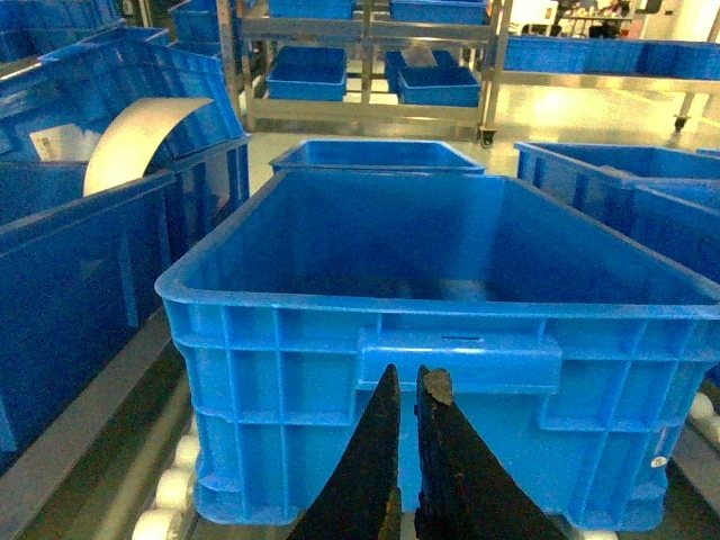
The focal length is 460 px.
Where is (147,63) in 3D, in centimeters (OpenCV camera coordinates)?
(-30.7, -30.2, 62.4)

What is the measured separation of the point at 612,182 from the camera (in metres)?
0.629

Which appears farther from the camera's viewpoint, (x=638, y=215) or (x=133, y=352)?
(x=638, y=215)

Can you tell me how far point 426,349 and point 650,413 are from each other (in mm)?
143

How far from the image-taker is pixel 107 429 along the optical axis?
350 mm

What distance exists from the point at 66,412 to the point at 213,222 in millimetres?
490

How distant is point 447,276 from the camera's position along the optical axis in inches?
25.98

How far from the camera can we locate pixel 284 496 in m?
0.283

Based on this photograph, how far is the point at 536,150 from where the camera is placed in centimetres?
90.7

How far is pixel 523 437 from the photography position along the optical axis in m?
0.269

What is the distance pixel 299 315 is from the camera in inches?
9.01

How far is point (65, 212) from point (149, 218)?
0.537 ft

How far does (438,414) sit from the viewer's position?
0.081m

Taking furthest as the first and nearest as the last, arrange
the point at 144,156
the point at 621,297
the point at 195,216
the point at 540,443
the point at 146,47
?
the point at 195,216
the point at 146,47
the point at 144,156
the point at 621,297
the point at 540,443

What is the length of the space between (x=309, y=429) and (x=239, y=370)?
5.6 cm

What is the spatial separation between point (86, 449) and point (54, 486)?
34 mm

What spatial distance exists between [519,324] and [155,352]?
0.358 meters

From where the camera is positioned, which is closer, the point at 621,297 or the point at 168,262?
the point at 621,297

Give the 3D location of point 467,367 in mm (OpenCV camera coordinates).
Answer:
(48, 43, 227)

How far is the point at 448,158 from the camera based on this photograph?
2.950 ft

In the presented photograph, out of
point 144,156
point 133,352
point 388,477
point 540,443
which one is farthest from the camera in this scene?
point 144,156

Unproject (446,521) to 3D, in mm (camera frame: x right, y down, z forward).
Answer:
(11, 36, 69)

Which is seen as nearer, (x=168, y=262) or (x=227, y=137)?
(x=168, y=262)
